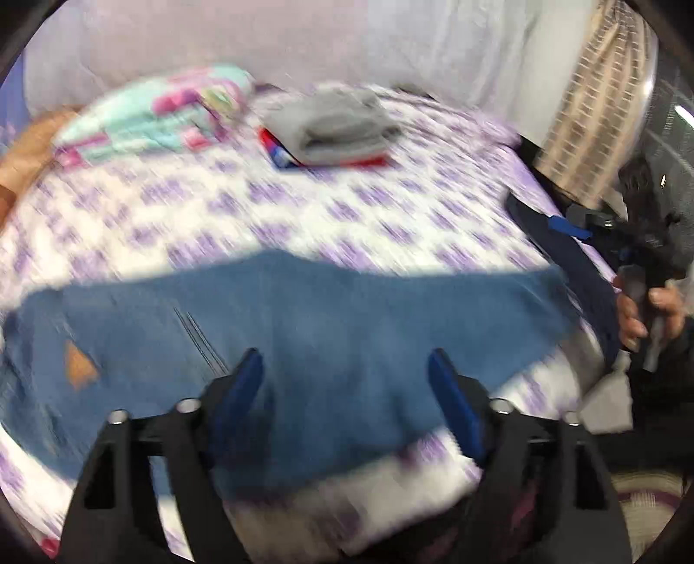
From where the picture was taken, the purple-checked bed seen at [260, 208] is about three hundred fourteen millimetres away.
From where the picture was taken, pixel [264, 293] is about one hundred ninety-eight millimetres away.
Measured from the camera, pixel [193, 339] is one hundred forty-five millimetres away.
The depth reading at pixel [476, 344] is two hundred twenty-two millimetres.
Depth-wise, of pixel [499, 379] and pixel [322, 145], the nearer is pixel [499, 379].
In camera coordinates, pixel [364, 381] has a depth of one hundred eighty-one millimetres.
